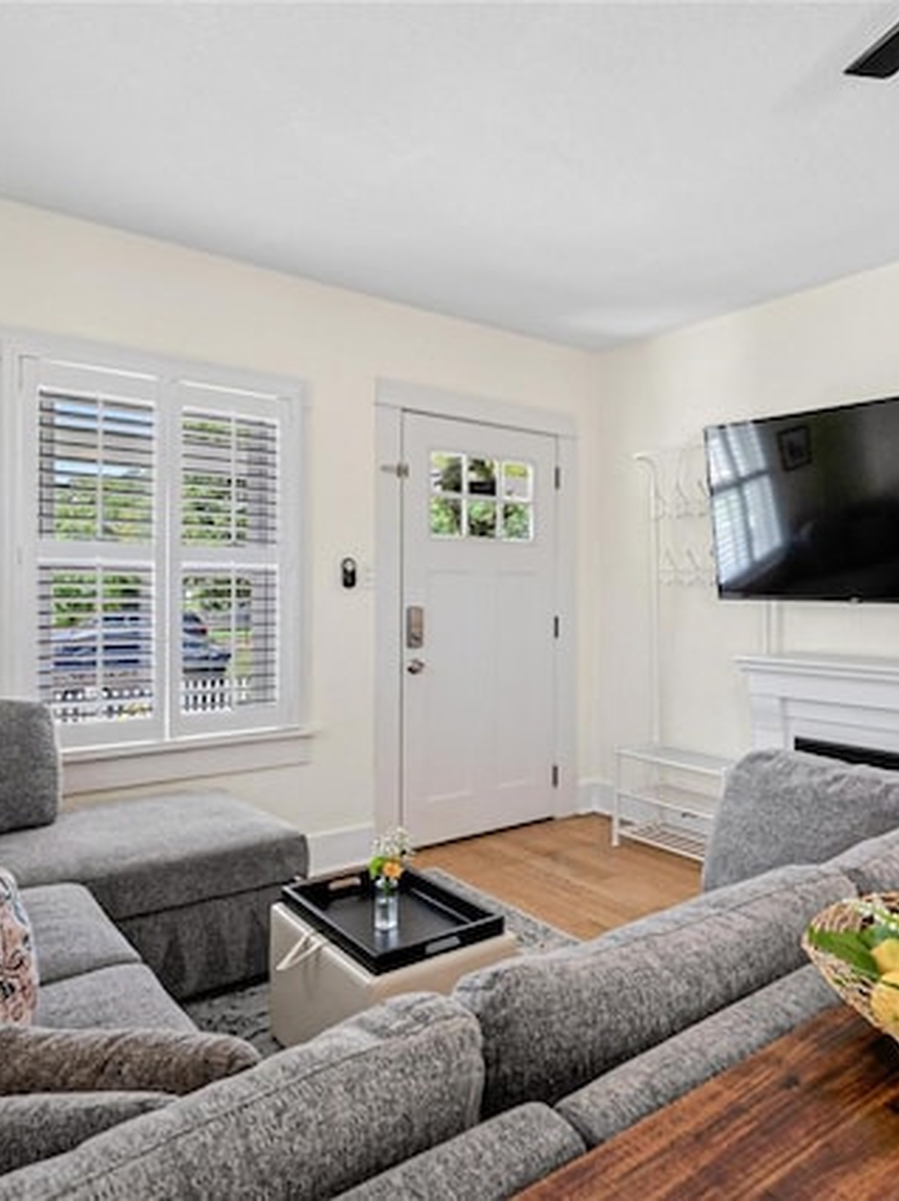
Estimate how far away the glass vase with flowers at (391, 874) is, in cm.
230.9
